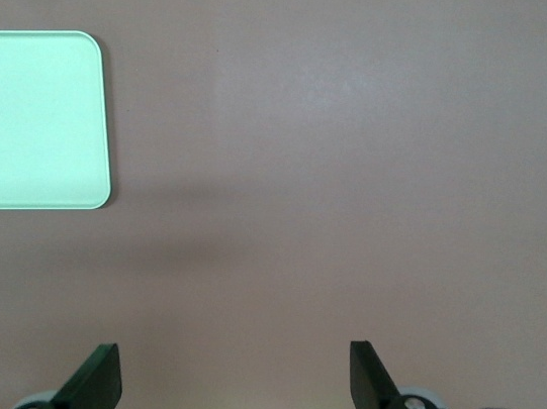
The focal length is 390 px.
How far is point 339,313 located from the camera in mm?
662

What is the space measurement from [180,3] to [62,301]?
0.51 meters

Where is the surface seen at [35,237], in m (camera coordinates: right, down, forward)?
(-0.386, 0.054, 0.620)

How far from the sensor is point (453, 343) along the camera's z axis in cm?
68.0

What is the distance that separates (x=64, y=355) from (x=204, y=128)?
46.1 cm

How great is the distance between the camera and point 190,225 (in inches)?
24.65

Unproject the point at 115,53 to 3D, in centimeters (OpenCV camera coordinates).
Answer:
(-23.6, -22.7, 57.5)

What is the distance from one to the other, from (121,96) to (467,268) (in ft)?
2.03

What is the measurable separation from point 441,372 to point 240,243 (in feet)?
1.38

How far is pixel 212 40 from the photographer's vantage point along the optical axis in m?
0.58

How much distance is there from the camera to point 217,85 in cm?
58.9

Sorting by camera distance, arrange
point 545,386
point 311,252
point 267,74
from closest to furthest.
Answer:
point 267,74 < point 311,252 < point 545,386

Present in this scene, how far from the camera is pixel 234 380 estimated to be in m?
0.68

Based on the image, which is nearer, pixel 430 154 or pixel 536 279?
pixel 430 154

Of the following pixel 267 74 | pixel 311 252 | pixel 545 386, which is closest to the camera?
pixel 267 74

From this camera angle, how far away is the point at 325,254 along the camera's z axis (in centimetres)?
64.3

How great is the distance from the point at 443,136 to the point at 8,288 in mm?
748

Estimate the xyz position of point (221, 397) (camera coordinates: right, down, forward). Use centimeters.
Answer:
(-9.1, 34.1, 68.3)

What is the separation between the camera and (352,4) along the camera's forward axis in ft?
1.89

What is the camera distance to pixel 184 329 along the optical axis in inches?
25.89

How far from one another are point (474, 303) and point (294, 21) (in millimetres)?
544

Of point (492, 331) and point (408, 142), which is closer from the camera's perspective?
point (408, 142)

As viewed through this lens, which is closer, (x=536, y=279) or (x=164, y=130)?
(x=164, y=130)
